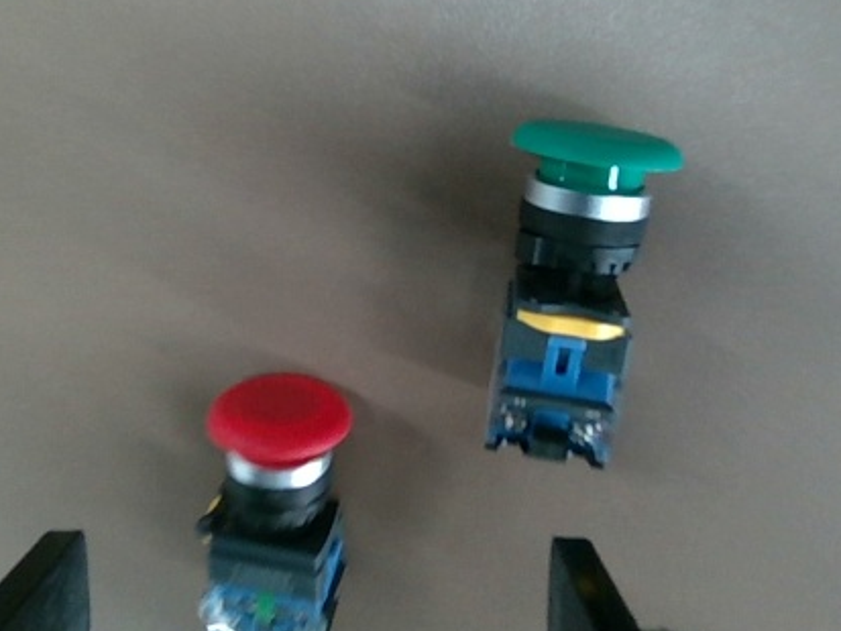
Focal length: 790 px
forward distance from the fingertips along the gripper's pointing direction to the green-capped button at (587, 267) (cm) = 2.1
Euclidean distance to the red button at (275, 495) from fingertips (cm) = 4.8
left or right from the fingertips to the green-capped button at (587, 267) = right
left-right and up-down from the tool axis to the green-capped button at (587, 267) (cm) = 5.9 to the right and 5.8 up
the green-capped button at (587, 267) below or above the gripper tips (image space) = above
